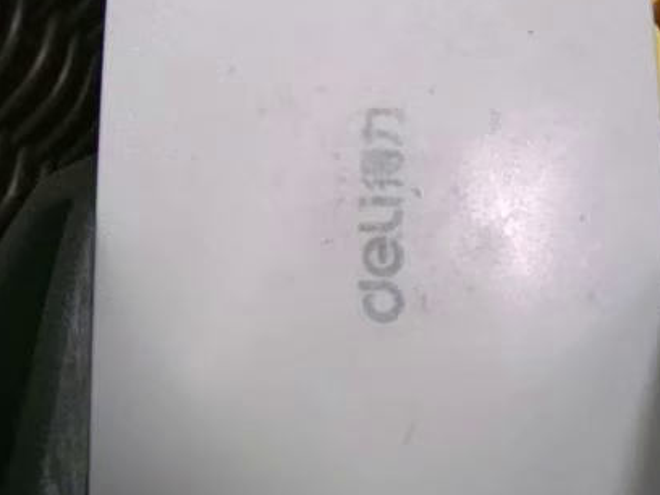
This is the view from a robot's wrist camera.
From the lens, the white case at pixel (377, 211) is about 11 cm away.
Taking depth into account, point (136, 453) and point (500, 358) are 4 cm apart.
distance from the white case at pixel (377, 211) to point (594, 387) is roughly 3 cm
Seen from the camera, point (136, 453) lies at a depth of 11 cm.
